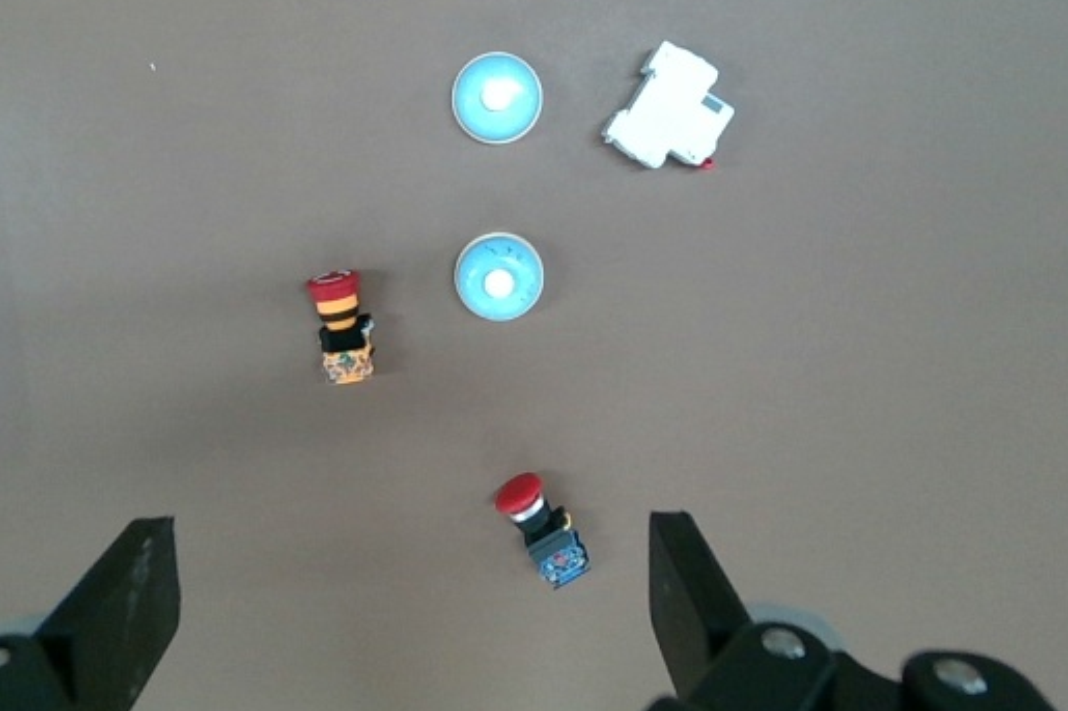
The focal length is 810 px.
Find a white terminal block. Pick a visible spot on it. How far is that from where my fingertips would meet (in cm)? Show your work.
Where the fingertips would meet: pixel (412, 529), depth ~ 16.4 cm
White terminal block: pixel (675, 119), depth ~ 54.0 cm
Ahead = object depth - fingertip depth = 54.0 - 16.4 = 37.6 cm
Right of the fingertips ~ 15.2 cm
Down from the fingertips ~ -13.9 cm
Straight-line distance = sqrt(ahead**2 + right**2 + down**2) = sqrt(37.6**2 + 15.2**2 + (-13.9)**2) = 42.9 cm
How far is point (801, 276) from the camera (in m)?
0.581
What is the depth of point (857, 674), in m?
0.105
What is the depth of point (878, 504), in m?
0.597
